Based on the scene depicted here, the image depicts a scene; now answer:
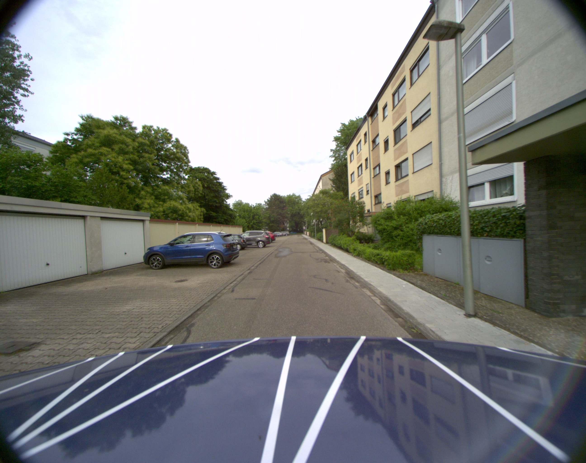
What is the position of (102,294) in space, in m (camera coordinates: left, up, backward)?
(5.53, -1.74, -5.94)

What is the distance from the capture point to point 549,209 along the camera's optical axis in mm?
2775

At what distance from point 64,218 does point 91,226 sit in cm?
99

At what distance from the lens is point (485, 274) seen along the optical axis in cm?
387

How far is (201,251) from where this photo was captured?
875 cm

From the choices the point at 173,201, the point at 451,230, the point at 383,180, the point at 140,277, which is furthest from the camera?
the point at 173,201

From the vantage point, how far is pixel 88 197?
44.0 ft

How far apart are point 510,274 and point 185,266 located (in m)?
9.83

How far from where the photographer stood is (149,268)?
881 cm

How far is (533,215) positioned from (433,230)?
91.8 inches

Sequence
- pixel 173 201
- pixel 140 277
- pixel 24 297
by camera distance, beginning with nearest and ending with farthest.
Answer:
pixel 24 297, pixel 140 277, pixel 173 201

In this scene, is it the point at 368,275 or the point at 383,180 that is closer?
the point at 368,275

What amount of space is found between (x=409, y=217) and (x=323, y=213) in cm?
1255

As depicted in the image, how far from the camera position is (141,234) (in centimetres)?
1081

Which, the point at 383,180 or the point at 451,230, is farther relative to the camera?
the point at 383,180

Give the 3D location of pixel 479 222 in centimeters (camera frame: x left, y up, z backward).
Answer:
(-378, 24, -419)

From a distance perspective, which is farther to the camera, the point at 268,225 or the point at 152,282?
the point at 268,225

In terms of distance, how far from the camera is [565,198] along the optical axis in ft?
9.00

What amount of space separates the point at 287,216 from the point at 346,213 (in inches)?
2469

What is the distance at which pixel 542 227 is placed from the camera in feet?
9.27

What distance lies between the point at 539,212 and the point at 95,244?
12.5 m

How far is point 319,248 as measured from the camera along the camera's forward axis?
1760 centimetres

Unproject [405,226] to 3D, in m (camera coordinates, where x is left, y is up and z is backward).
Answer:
(-4.80, 0.31, -8.89)
